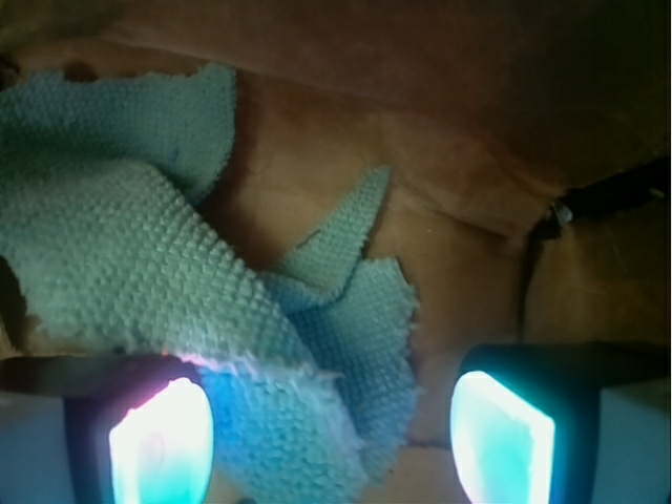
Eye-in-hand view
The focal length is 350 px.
Q: Which is further off, the surface at (316,467) or the surface at (315,129)?
[a] the surface at (316,467)
[b] the surface at (315,129)
A: b
Q: Is distance camera to the surface at (621,210) smaller than 4 centimeters?
[a] No
[b] Yes
A: a
Q: Tell me the distance from the viewpoint to the surface at (135,144).
[a] 44.6 centimeters
[b] 9.0 centimeters
[c] 15.4 centimeters
[d] 26.2 centimeters
A: b
Q: What's the range from the camera to the surface at (230,257)?
[a] 2.7 centimeters
[b] 10.2 centimeters
[c] 4.2 centimeters
[d] 6.5 centimeters
A: d
Q: Please tell me whether the surface at (610,269) or the surface at (275,179) is farther from the camera.
[a] the surface at (610,269)
[b] the surface at (275,179)
A: b
Q: What's the 3D distance the surface at (135,144) to the surface at (230,257)?
[a] 5.1 centimeters
[b] 1.4 centimeters
[c] 2.7 centimeters
[d] 9.6 centimeters
A: a
